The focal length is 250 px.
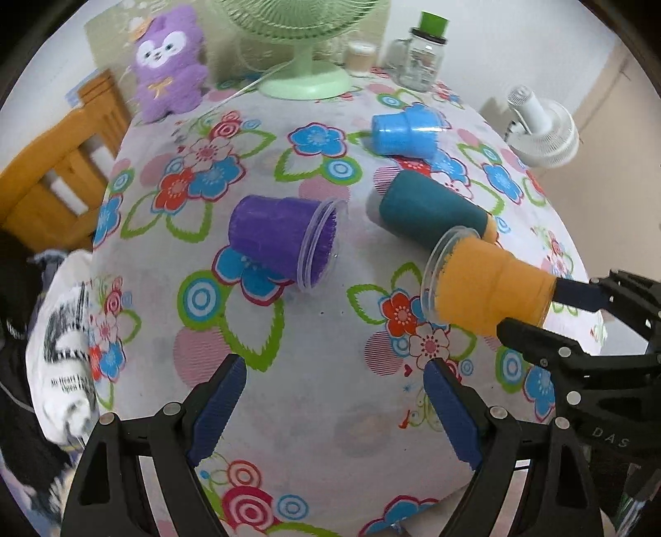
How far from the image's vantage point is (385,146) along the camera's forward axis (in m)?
0.262

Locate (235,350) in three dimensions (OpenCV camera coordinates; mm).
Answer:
(-81, 52, 197)

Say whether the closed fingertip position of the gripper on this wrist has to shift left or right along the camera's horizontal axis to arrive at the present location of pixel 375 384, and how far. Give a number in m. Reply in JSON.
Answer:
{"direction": "right", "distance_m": 0.035}

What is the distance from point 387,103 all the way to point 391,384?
1.407ft

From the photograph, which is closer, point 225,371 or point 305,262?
point 225,371

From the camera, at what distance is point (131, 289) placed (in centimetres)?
20.2

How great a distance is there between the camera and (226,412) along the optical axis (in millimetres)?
88

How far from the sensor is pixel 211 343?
196 mm

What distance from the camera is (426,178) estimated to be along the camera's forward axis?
0.216 meters

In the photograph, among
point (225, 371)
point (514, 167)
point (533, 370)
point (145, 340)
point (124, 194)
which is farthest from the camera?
point (514, 167)

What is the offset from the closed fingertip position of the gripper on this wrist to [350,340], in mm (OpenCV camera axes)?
(15, 9, 79)

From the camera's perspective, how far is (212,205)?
243 mm

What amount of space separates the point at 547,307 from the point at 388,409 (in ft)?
0.479

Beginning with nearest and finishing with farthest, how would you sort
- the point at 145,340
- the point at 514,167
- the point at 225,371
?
1. the point at 225,371
2. the point at 145,340
3. the point at 514,167

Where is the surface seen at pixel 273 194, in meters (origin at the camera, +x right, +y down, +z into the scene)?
(-0.063, -0.100, 0.253)

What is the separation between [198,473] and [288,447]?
0.292ft

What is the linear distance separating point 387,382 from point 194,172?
318 mm

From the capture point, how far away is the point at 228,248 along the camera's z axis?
22.8 cm

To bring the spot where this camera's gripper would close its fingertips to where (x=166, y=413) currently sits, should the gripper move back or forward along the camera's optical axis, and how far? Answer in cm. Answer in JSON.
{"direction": "back", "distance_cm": 6.4}

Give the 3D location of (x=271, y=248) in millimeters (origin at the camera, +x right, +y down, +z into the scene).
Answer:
(-44, -28, 175)

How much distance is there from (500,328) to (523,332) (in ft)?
0.054

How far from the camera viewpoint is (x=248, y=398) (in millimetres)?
184

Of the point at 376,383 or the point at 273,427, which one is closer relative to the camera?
the point at 273,427

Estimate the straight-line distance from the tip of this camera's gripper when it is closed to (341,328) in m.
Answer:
0.082

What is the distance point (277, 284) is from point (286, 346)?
55 millimetres

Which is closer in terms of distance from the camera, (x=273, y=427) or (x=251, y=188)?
(x=273, y=427)

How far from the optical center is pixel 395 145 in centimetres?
25.8
